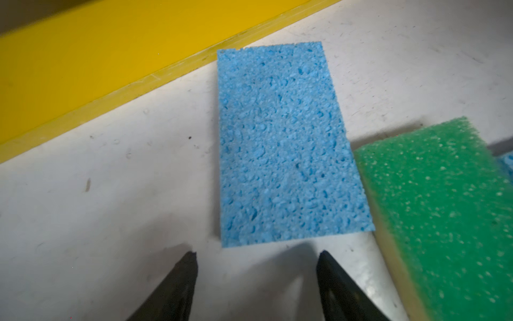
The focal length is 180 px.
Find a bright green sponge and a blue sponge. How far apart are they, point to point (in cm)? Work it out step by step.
Bright green sponge: pixel (439, 190), depth ≈ 8.9 cm
Blue sponge: pixel (292, 193), depth ≈ 9.5 cm
Difference across the image ≈ 7.1 cm
Depth difference = 9.5 - 8.9 = 0.6 cm
Total distance = √(difference across the image² + depth difference²) = √(7.1² + 0.6²) = 7.1 cm
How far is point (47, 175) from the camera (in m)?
0.12
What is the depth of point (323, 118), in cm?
10.8
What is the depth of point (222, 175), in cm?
9.8
